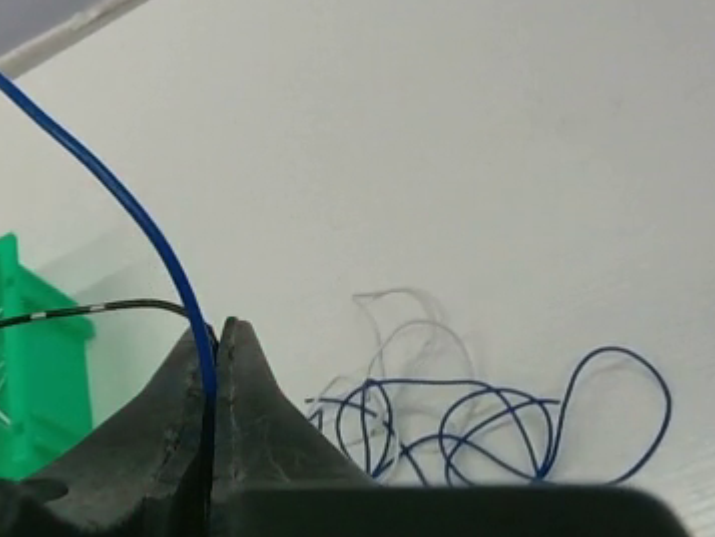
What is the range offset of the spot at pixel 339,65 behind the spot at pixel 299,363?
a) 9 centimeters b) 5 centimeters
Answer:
a
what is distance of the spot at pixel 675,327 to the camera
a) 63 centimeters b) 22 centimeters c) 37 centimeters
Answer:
c
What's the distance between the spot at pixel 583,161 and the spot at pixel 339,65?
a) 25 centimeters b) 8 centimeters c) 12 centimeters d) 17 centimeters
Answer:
d
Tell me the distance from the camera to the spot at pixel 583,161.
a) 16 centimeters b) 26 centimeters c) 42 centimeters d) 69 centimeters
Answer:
c
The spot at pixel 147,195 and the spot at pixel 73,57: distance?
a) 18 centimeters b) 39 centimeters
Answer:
a
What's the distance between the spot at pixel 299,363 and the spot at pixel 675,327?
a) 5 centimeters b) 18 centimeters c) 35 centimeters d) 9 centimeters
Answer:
b
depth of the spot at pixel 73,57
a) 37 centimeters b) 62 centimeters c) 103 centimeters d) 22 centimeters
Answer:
b
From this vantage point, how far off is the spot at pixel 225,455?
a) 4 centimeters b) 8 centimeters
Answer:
b
